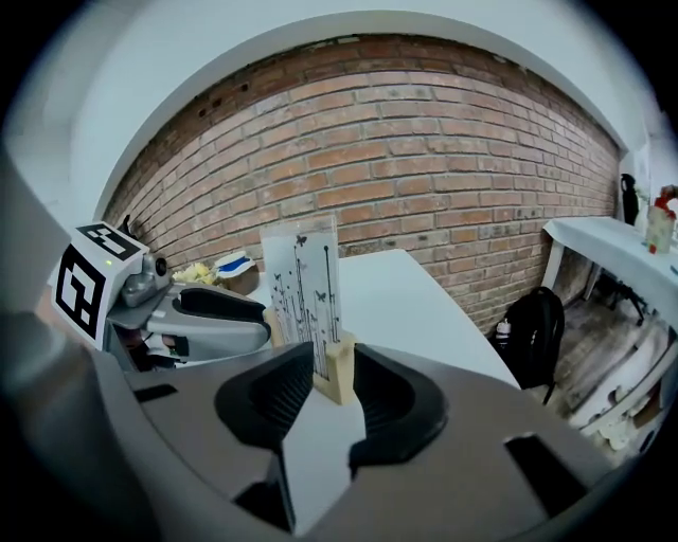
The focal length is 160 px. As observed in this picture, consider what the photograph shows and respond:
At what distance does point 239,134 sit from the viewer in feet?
1.25

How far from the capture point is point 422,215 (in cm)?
45.4

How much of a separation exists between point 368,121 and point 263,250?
1.565ft

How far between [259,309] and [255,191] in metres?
0.45

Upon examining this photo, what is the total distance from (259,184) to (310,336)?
510mm

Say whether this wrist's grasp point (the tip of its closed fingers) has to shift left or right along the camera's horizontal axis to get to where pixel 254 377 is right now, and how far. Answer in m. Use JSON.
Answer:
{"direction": "left", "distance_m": 0.025}

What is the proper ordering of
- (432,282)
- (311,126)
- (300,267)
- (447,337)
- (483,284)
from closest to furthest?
1. (300,267)
2. (447,337)
3. (432,282)
4. (311,126)
5. (483,284)

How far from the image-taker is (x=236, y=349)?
0.10 meters

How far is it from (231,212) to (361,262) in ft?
1.58

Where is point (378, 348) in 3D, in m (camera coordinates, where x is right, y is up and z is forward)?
(0.026, -0.053, 0.095)

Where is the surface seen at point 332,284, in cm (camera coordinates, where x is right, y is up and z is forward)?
(-0.4, -1.1, 10.4)

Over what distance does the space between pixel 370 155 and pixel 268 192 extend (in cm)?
32.8

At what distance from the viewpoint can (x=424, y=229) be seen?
1.544 ft

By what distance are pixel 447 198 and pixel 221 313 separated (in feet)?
2.00

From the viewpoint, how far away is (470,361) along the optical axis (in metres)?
0.11

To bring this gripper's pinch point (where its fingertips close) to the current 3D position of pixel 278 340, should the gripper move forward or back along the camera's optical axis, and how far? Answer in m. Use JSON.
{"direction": "forward", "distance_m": 0.052}

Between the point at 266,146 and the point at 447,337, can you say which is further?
the point at 266,146

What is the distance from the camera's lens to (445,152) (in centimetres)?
36.8

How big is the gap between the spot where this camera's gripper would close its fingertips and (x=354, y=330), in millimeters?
90

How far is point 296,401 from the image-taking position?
0.243 ft

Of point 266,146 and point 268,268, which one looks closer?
point 268,268

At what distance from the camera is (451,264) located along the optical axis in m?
0.51

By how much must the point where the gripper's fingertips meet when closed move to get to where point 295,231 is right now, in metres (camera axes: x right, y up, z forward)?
(-0.023, 0.078, 0.001)

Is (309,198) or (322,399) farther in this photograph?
(309,198)

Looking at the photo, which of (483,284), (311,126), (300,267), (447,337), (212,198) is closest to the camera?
(300,267)

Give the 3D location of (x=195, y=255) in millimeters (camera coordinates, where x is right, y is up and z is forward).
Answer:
(-631, 51, 573)

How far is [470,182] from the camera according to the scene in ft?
1.29
